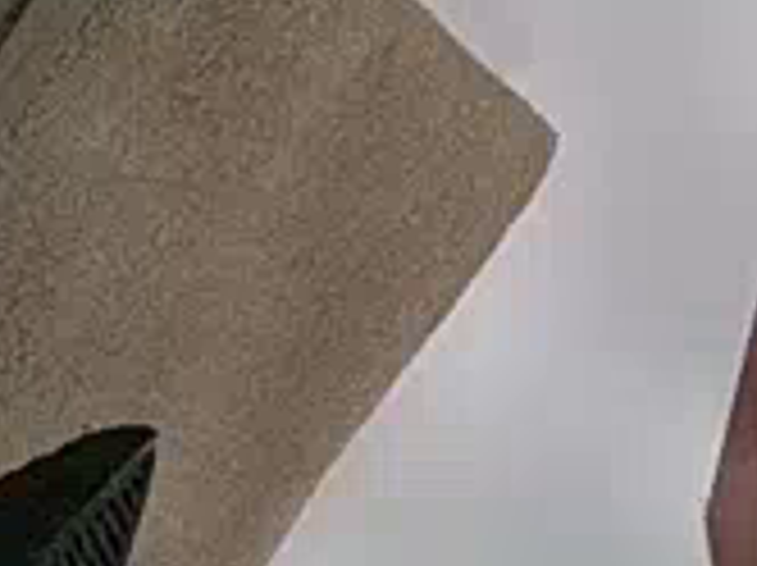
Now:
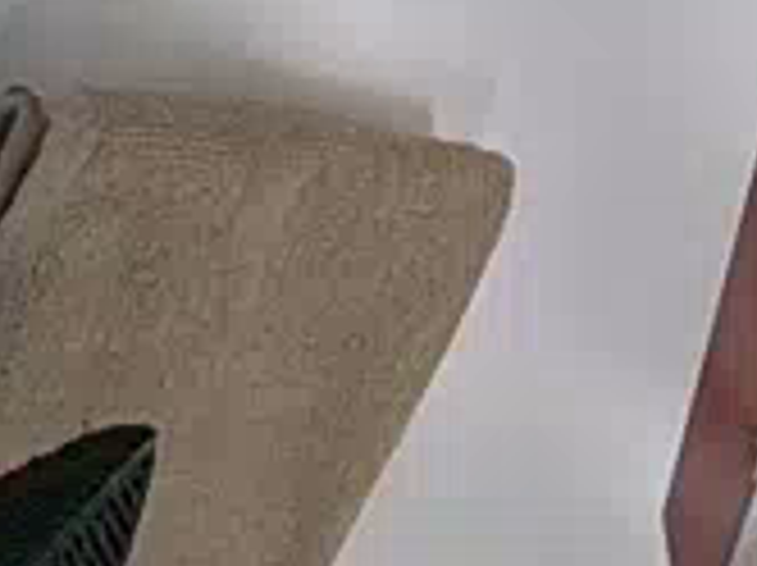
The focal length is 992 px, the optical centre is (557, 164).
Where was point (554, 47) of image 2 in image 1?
[580, 26]
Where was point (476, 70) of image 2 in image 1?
[498, 47]
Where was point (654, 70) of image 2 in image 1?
[686, 54]
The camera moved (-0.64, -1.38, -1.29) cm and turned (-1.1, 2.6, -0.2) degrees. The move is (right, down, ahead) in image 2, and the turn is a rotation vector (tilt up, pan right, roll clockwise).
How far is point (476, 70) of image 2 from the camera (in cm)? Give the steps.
Match in image 1: (498, 47)
Lens distortion: small
With the camera's turn undone = (498, 47) rotated by (1.1, -2.6, 0.2) degrees = (453, 27)
Parallax in y = 27 − 70 = -43 px
Pixels from centre = 27 − 164 = -137 px
Depth = (focal length × move down − pixels from centre × move ahead) ÷ parallax = (992 × (-1.38) − (-137) × (-1.29)) ÷ (-43) = (-1368.96 − 176.73) ÷ (-43) = -1545.69 ÷ (-43) = 35.9 cm
